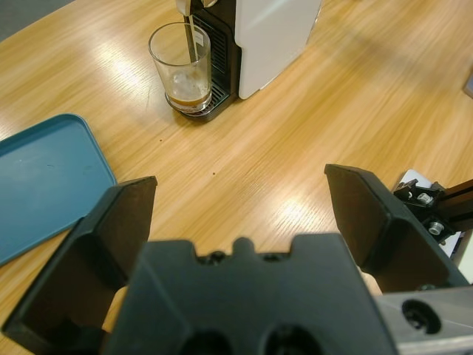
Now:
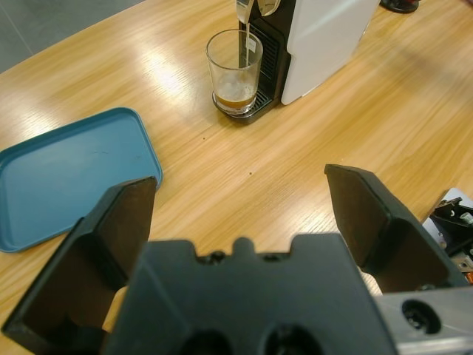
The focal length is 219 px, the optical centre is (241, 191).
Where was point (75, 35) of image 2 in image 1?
[11, 39]
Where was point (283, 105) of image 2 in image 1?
[241, 99]
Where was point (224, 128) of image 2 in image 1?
[182, 127]
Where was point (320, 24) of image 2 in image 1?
[267, 14]
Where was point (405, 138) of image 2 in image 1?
[362, 125]
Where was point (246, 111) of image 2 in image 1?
[203, 108]
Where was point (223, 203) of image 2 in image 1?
[187, 207]
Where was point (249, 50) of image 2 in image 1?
[196, 44]
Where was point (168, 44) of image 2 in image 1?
[113, 40]
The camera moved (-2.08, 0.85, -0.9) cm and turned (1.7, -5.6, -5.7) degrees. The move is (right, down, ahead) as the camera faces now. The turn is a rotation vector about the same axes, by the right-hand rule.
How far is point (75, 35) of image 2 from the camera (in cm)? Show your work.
Same point in image 1: (11, 39)
Lens distortion: too large to triangulate
Depth by eye ≈ 44.0 cm
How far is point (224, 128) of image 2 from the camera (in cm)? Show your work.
Same point in image 1: (182, 127)
Lens distortion: small
Without the rotation = (182, 127) rotated by (-1.7, 5.6, 5.7) degrees = (211, 131)
Disparity in x = 211 − 224 = -13 px
Pixels from centre = 211 − 241 = -30 px
Depth = (focal length × move right − pixels from centre × move ahead) ÷ disparity = (219 × (-2.08) − (-30) × (-0.9)) ÷ (-13) = (-455.52 − 27) ÷ (-13) = -482.52 ÷ (-13) = 37.1 cm
